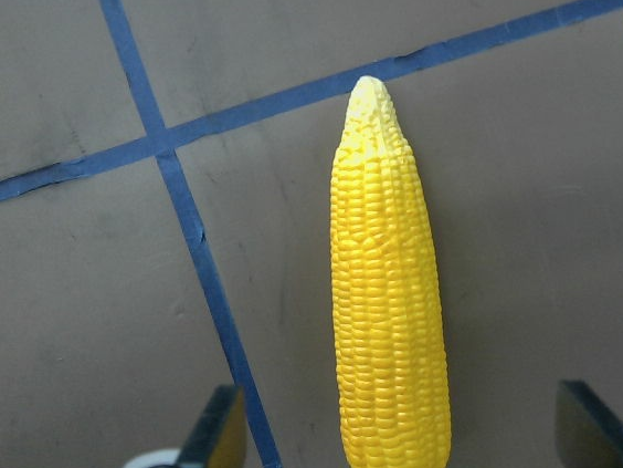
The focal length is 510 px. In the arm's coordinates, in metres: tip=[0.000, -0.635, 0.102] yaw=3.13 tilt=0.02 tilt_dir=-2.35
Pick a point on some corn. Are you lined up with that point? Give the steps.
Corn: pixel (389, 341)
Going straight down, the gripper lands at: (384, 336)
Gap right in the image: about 0.002 m
Gap up in the image: about -0.002 m
Image right, in the arm's axes = (cos(yaw), sin(yaw)) = (cos(3.13), sin(3.13)) = (-1.000, 0.012)
Image up, in the arm's axes = (-sin(yaw), cos(yaw)) = (-0.012, -1.000)
Move = gap right * image right + gap up * image up = 0.002 * (-1.000, 0.012) + (-0.002) * (-0.012, -1.000) = (-0.002, 0.002) m
New position = tip + move = (0.000, -0.635) + (-0.002, 0.002) = (-0.002, -0.633) m
Distance to move = sqrt((-0.002)^2 + 0.002^2) = 0.003 m
Lined up (within 0.02 m)? 0.003 < 0.02, so yes
